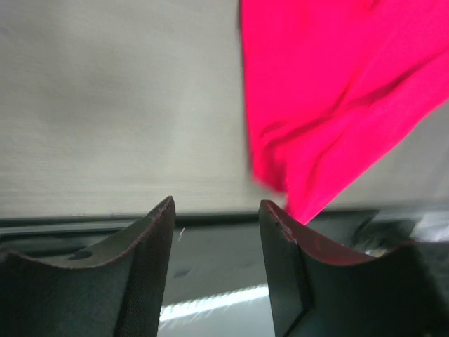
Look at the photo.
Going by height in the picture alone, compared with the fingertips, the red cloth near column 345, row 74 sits higher.
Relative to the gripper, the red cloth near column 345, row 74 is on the right.
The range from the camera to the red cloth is 30 cm.
